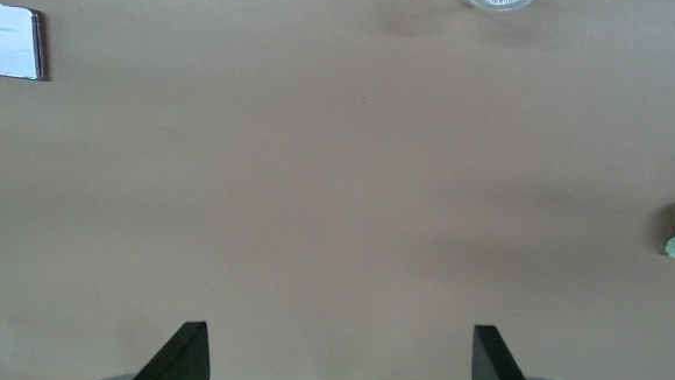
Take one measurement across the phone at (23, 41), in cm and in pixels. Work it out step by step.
Physical span ≈ 8.7 cm
Endpoints: (23, 7), (23, 78)
Span in the image = 78 - 7 = 71 px
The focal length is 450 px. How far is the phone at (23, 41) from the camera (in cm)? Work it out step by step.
Distance from the camera = focal length * physical span / span in the image = 450 * 8.7 / 71 = 55.1 cm
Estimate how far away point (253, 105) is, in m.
0.589
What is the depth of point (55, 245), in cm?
64.8
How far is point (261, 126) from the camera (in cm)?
59.6
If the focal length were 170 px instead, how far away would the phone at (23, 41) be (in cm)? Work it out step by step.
Distance from the camera = focal length * physical span / span in the image = 170 * 8.7 / 71 = 20.8 cm
